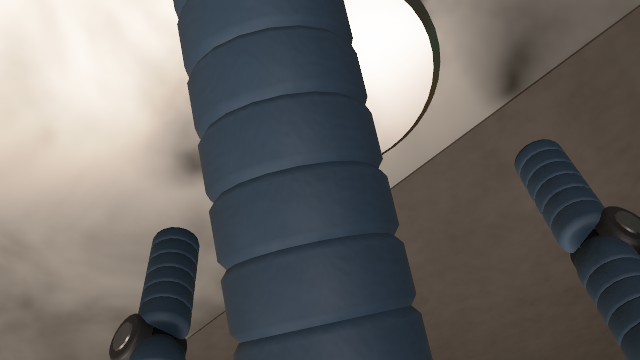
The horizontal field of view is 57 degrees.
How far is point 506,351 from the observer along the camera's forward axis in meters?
1.85

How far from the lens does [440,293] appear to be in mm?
1636

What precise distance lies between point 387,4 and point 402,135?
4.9 cm

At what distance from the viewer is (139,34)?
18.3cm

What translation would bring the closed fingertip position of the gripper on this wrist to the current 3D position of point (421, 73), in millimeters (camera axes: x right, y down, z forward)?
(31, -15, 17)

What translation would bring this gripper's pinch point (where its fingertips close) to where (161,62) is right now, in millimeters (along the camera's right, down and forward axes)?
(-54, -18, 15)

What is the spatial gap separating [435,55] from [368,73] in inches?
0.88

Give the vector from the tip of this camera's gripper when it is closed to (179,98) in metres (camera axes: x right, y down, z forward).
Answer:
(-0.050, -0.007, 0.024)

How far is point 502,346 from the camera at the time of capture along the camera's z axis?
183.3 cm

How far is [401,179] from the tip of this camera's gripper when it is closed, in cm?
6.6

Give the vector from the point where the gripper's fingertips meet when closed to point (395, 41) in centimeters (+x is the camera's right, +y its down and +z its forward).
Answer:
(2.1, -2.3, 0.9)

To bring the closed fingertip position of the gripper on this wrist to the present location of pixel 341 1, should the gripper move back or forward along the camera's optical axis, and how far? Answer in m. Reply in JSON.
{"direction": "back", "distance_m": 0.121}

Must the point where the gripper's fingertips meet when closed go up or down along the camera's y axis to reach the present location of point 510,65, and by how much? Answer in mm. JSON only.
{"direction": "up", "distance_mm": 19}

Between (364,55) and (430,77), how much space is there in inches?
0.95

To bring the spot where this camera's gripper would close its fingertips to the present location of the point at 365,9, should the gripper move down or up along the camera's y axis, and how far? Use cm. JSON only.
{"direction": "up", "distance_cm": 3.1}

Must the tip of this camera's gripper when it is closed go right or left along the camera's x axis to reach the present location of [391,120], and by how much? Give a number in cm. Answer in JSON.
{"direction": "right", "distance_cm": 2.2}

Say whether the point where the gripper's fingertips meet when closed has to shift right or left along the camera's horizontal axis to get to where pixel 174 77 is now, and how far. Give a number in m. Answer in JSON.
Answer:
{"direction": "left", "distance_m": 0.051}

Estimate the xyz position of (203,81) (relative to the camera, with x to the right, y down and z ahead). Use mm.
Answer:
(-10, -8, 49)

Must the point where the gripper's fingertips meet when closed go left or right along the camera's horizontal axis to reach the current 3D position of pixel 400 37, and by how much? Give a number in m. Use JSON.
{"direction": "right", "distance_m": 0.022}

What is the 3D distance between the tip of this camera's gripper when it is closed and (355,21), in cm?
2.9
